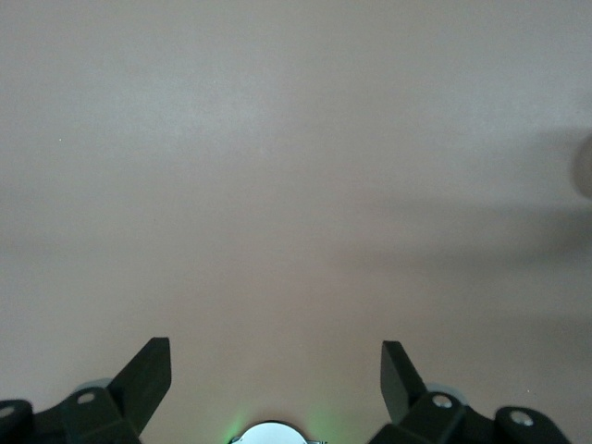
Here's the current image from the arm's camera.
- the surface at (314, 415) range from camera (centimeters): 69.2
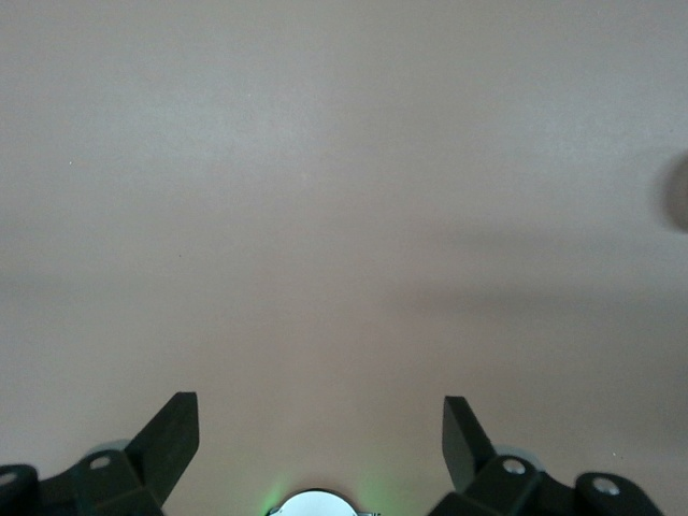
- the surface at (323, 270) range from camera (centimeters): 62.8
